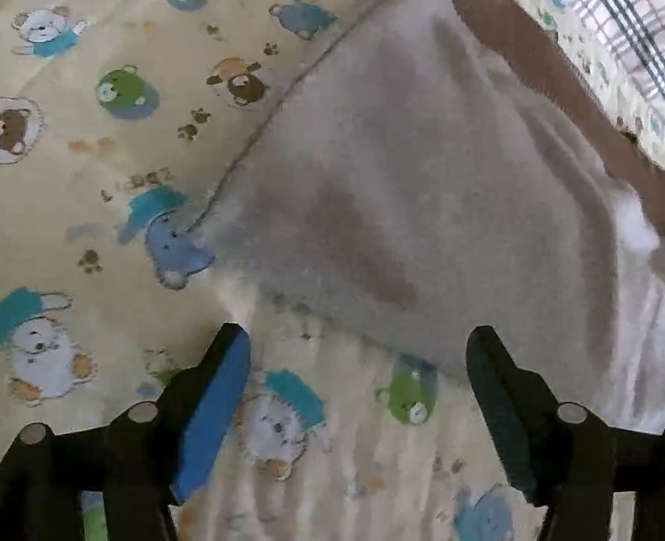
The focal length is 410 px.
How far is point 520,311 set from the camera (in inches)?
6.33

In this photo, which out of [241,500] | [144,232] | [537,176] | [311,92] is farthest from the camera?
[537,176]

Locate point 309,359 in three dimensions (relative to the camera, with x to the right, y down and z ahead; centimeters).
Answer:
(-0.7, 2.7, 12.5)

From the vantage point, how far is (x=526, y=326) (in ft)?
0.526

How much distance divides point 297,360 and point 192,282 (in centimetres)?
4.1

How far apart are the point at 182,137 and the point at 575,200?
0.616ft

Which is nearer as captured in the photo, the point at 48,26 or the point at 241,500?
the point at 241,500

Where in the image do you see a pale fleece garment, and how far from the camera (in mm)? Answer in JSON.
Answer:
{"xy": [433, 204], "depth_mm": 153}

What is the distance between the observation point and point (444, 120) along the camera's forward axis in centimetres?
16.7

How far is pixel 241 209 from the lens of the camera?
12.9 cm

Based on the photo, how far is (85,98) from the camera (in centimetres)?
12.5

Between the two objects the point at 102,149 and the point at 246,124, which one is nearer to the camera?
the point at 102,149

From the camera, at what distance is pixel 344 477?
0.110 metres

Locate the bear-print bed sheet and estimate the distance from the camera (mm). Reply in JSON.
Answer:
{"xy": [34, 110], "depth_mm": 113}

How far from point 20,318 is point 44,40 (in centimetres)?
11.5

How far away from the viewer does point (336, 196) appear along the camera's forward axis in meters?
0.139

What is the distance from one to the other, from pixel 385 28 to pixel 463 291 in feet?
0.410

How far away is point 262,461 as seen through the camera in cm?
10.3

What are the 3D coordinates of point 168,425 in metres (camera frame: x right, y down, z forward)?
(-0.034, 0.033, 0.077)
